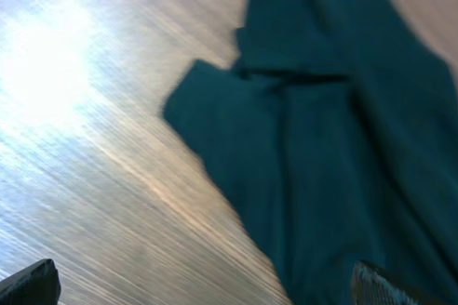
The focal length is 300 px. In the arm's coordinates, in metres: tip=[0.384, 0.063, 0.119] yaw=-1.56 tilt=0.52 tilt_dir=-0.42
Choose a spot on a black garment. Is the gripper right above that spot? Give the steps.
Black garment: pixel (325, 131)
Spot straight below the gripper: (162, 215)
Offset right in the picture ≈ 0.137 m
Offset up in the picture ≈ 0.070 m
Picture right, in the arm's axes = (cos(yaw), sin(yaw)) = (cos(-1.56), sin(-1.56)) = (0.011, -1.000)
Picture up, in the arm's axes = (-sin(yaw), cos(yaw)) = (1.000, 0.011)
Move = offset right × picture right + offset up × picture up = 0.137 × (0.011, -1.000) + 0.070 × (1.000, 0.011) = (0.072, -0.136) m
Goal = tip + move = (0.384, 0.063) + (0.072, -0.136) = (0.456, -0.073) m
Distance to move = √(0.072² + (-0.136)²) = 0.154 m
Lined up (within 0.02 m)? 0.154 ≥ 0.02, so no
